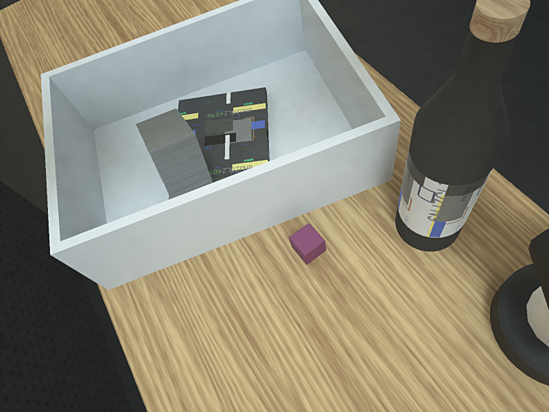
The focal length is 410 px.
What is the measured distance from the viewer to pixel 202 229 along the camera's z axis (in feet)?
1.62

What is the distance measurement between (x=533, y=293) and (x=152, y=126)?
1.547ft

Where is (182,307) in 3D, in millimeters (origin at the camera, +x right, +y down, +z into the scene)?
(-114, 126, 510)

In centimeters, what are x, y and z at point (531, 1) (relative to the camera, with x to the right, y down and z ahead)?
(103.9, -82.8, 167.0)

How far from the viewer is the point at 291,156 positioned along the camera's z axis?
1.463ft

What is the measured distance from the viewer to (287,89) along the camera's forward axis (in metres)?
0.66

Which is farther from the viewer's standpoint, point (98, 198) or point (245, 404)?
point (98, 198)

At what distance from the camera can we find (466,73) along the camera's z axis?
290mm

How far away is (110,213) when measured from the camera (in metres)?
0.59

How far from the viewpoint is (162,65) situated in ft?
2.06

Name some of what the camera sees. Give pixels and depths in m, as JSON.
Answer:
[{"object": "bottle", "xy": [459, 132], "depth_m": 0.320}, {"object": "box", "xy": [175, 152], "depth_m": 0.494}, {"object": "block", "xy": [307, 244], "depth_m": 0.490}]

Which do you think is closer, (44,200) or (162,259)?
(162,259)

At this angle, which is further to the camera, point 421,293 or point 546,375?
point 421,293

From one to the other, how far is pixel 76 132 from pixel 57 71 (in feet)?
0.29

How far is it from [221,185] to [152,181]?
0.21 metres

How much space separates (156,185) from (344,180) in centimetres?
27.6

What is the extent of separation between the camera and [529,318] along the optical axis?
0.40 m

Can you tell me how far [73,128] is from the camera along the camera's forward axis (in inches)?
23.51
